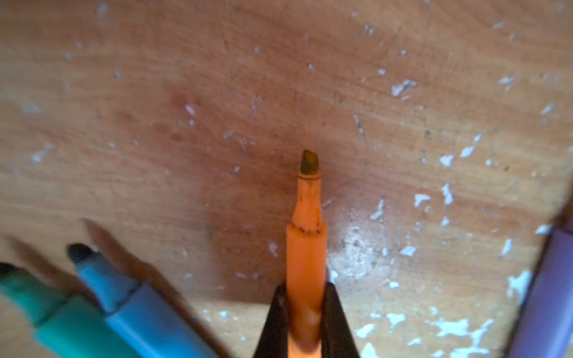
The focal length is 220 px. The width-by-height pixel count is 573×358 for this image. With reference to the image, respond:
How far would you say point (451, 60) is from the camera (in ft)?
0.231

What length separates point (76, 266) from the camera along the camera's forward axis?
82 millimetres

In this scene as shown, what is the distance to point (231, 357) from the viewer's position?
110mm

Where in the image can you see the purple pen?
(559, 288)

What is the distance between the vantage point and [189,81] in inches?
2.87

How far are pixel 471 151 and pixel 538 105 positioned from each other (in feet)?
0.092

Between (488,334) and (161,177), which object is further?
(488,334)

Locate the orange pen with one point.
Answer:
(306, 250)

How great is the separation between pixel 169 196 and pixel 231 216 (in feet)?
0.078

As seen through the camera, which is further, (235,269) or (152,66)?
(235,269)

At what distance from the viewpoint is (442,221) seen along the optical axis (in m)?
0.089

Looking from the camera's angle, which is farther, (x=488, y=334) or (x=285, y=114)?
(x=488, y=334)

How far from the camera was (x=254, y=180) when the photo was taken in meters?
0.083

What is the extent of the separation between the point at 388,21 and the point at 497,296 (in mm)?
127

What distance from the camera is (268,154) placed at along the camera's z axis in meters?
0.080

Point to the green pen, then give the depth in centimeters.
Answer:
(50, 308), 8.9 centimeters

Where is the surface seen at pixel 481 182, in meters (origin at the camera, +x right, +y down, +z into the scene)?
(0.079, 0.001, 0.084)

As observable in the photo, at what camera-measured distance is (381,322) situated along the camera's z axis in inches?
4.14

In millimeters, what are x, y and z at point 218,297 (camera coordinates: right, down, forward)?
(-29, 48, 99)

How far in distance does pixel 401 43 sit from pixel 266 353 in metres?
0.097
